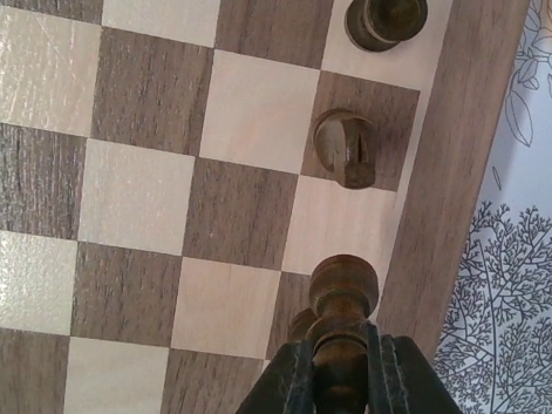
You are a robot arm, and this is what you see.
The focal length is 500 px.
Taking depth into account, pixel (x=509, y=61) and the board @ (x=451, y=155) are 3 centimeters apart.
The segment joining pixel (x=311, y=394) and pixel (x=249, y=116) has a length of 9 centimeters.
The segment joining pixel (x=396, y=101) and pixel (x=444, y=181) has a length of 3 centimeters.
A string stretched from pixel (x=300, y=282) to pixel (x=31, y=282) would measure 8 centimeters.
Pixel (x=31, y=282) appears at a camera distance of 16 centimeters.
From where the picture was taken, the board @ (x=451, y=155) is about 15 centimeters away.
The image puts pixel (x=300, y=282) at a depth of 16 centimeters.
